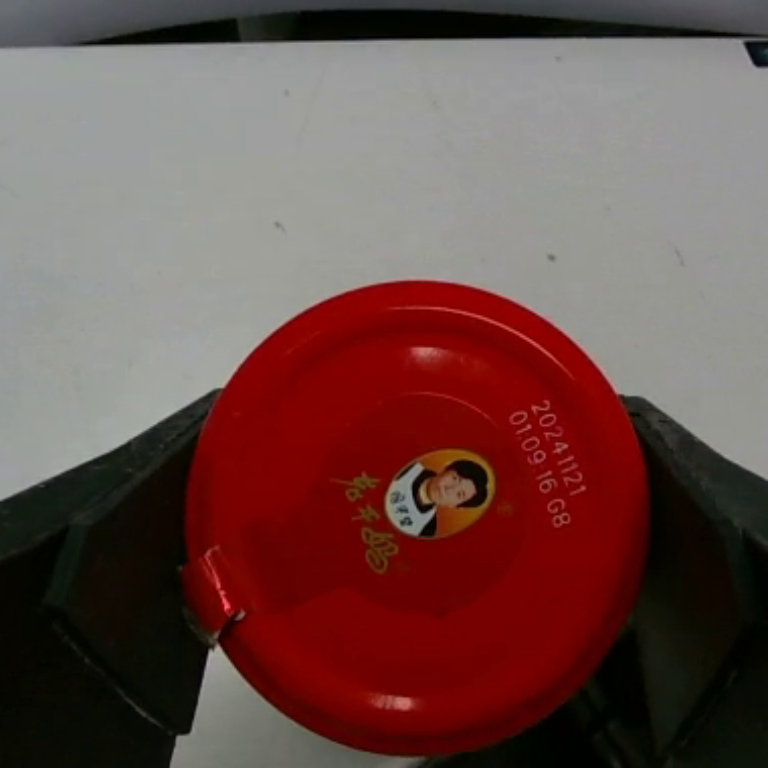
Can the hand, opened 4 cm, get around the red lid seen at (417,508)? No.
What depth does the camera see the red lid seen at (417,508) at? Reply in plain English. From where the picture was taken, the red lid seen at (417,508) is about 11.1 cm away.
